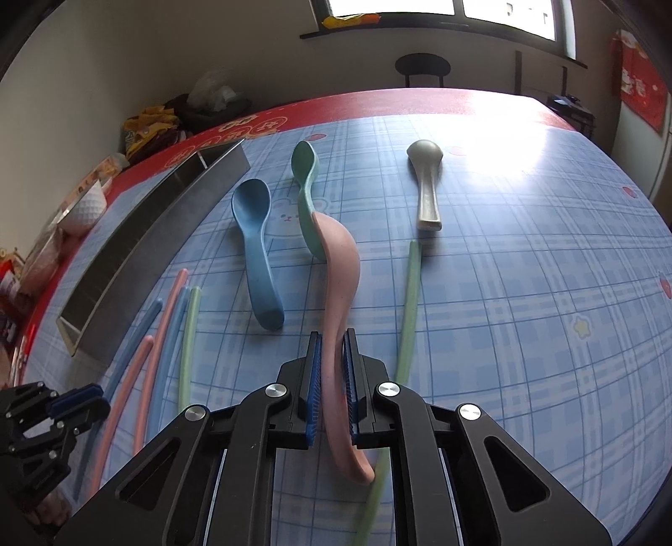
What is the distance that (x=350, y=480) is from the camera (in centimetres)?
8.6

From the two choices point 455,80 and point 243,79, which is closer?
point 455,80

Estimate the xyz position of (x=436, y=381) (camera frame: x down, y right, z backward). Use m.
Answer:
(0.048, 0.049, -0.108)

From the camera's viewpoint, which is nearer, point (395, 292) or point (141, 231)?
point (395, 292)

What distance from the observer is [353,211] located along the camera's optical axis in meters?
0.19

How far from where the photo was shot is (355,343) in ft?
0.35

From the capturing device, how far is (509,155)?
212mm

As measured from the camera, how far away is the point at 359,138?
280 mm

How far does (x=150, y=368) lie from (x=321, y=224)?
147mm

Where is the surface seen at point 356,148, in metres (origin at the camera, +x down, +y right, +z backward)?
(-0.146, 0.029, -0.264)

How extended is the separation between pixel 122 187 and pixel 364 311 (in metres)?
0.69

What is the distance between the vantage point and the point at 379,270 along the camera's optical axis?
0.510ft

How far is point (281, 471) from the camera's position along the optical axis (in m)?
0.10

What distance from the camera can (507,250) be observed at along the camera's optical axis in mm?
143

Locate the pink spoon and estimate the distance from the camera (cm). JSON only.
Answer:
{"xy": [342, 269], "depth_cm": 12.5}

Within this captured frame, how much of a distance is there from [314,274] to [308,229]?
0.03m

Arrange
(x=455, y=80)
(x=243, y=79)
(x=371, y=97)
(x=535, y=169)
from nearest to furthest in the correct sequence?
(x=535, y=169)
(x=371, y=97)
(x=455, y=80)
(x=243, y=79)

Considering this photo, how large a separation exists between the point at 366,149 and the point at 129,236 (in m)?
0.28
